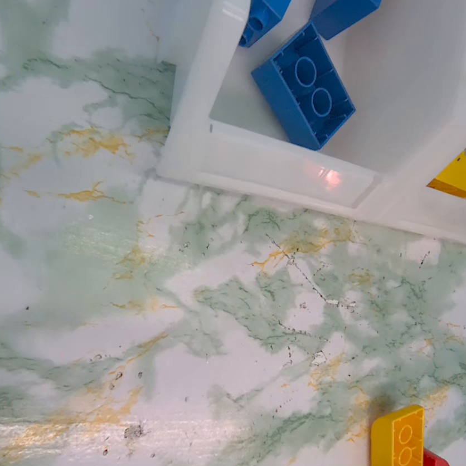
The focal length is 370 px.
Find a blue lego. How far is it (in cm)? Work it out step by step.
Pixel: (296, 78)
Opposite edges: (273, 110), (336, 73)
Span in pixels = √((336 − 273)² + (110 − 73)²) = 73 px
Actual span ≈ 3.8 cm
Distance from the camera = focal length × actual span ÷ span in pixels = 370 × 3.8 ÷ 73 = 19.3 cm
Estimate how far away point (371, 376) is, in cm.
27.0
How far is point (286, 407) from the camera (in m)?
0.24
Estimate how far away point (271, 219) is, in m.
0.22
